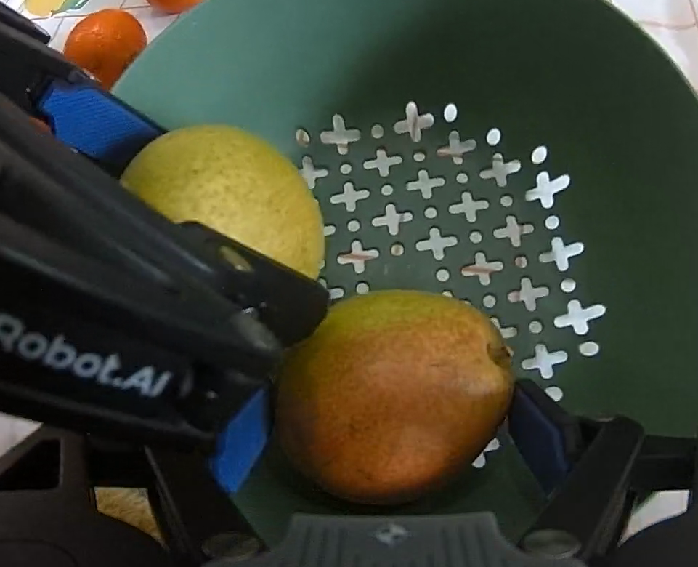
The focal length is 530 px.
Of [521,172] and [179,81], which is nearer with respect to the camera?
[179,81]

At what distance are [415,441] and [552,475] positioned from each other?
31 millimetres

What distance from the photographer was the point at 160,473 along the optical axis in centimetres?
7.3

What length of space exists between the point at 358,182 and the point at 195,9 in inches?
3.86

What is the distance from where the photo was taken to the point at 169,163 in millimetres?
129

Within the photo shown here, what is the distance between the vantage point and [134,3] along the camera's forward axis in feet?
0.954

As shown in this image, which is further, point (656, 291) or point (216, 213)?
point (656, 291)

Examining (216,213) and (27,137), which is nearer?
(27,137)

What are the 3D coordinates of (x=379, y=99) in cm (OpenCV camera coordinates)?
(1.2, -7.6, 21.8)

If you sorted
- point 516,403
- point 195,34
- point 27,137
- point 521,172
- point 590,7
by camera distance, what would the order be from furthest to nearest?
point 521,172 > point 195,34 > point 590,7 > point 516,403 > point 27,137

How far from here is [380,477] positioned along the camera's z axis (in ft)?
0.379

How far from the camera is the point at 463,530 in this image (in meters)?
0.057

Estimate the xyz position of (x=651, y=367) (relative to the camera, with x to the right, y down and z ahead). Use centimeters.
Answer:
(9.0, 2.6, 14.5)

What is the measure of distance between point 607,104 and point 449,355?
0.354 ft

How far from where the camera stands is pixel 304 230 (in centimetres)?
14.3

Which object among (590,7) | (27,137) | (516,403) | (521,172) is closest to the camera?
(27,137)

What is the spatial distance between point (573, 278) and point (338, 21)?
0.433ft

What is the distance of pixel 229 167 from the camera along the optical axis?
13.1 centimetres

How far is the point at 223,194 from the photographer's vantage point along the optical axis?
0.128 metres

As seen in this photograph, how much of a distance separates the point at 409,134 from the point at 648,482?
0.178m

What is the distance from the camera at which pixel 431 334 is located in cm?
12.0

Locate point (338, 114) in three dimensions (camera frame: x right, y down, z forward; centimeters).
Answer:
(-0.5, -7.0, 22.1)

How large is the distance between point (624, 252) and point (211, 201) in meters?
0.139
